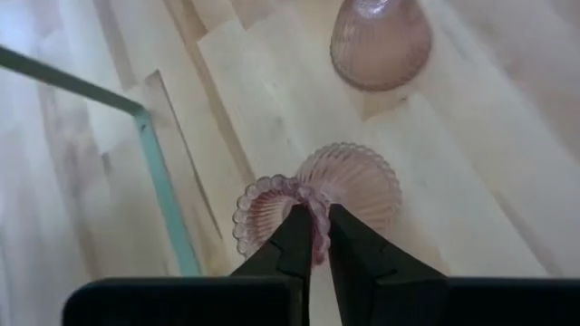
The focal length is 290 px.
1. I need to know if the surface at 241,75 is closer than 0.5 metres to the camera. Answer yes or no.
yes
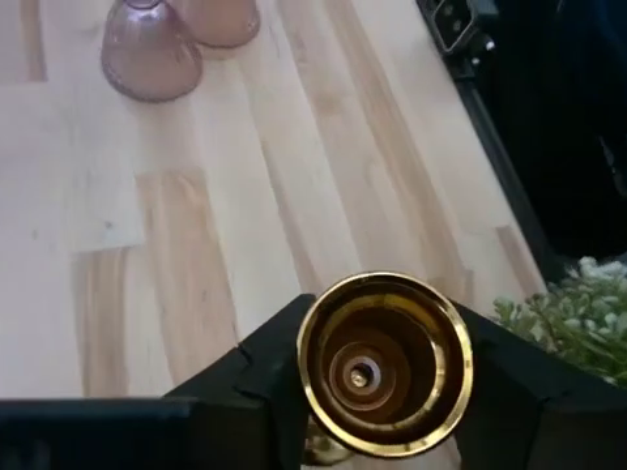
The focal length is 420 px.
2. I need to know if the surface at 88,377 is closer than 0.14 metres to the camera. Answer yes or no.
no
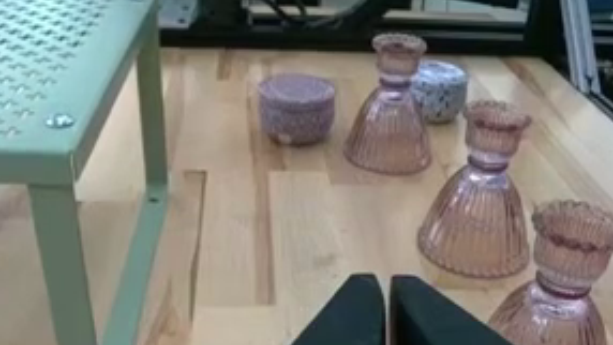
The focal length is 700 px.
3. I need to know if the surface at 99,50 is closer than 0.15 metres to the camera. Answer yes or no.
no
